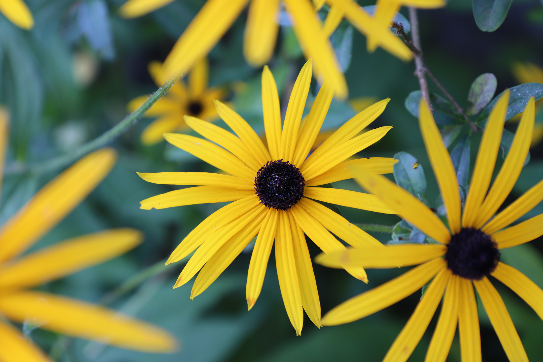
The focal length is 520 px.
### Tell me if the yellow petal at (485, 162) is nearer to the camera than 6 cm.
No

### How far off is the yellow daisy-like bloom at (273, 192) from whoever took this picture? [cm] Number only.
16.1

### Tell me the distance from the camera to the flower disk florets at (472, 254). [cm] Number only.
13.7

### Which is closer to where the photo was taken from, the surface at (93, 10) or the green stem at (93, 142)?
green stem at (93, 142)

